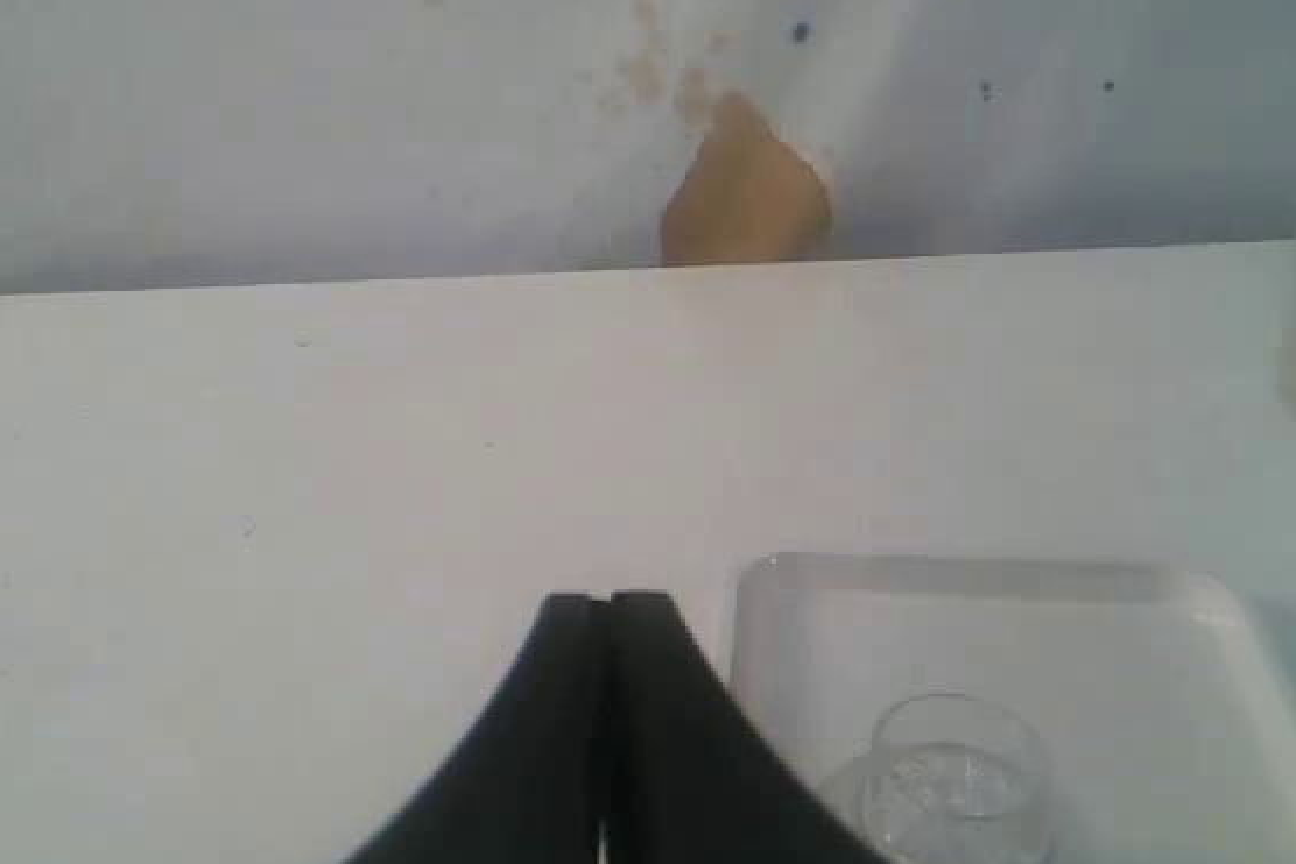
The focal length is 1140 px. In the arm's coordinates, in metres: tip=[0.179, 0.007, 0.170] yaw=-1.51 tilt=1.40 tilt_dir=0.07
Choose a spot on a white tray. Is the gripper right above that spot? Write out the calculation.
White tray: at (1147, 683)
Where the gripper would land: below the picture
Offset right in the picture ≈ 0.165 m
Offset up in the picture ≈ 0.180 m
Picture right, in the arm's axes = (cos(yaw), sin(yaw)) = (cos(-1.51), sin(-1.51)) = (0.061, -0.998)
Picture up, in the arm's axes = (-sin(yaw), cos(yaw)) = (0.998, 0.061)
Move = offset right · picture right + offset up · picture up = 0.165 · (0.061, -0.998) + 0.180 · (0.998, 0.061) = (0.190, -0.154) m
Target = tip + move = (0.179, 0.007) + (0.190, -0.154) = (0.369, -0.147) m
Length of the move = √(0.190² + (-0.154)²) = 0.245 m
Lined up (within 0.02 m)? 0.245 ≥ 0.02, so no
